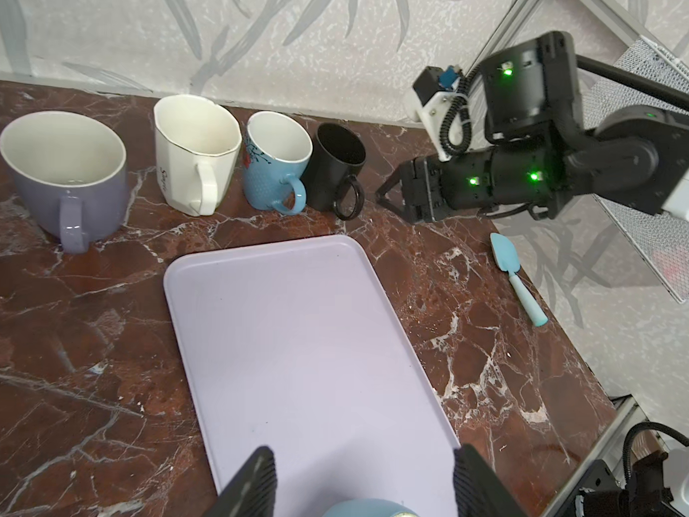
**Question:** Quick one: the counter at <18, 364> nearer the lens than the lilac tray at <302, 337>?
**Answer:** Yes.

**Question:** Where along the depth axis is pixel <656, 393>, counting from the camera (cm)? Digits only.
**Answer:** 60.2

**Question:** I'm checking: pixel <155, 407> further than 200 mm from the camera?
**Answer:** Yes.

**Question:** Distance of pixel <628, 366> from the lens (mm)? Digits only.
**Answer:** 634

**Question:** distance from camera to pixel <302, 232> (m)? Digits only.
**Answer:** 0.503

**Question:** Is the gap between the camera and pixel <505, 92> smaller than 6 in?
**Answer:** No.

